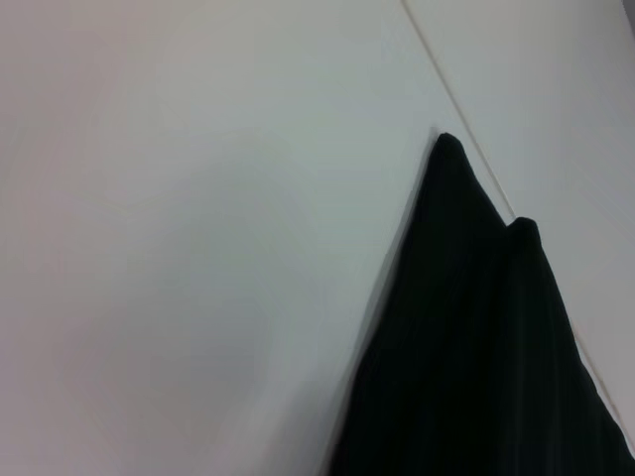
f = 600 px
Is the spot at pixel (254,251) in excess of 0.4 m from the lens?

no

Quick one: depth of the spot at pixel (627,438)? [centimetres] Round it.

Somewhere near 46 cm.

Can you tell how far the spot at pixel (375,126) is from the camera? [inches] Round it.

Estimated at 10 in.

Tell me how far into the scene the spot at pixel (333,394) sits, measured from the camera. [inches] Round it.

It's roughly 8 in from the lens.

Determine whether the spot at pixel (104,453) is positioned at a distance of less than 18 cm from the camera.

yes

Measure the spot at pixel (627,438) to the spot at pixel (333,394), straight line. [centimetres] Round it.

Best guess: 36 cm.

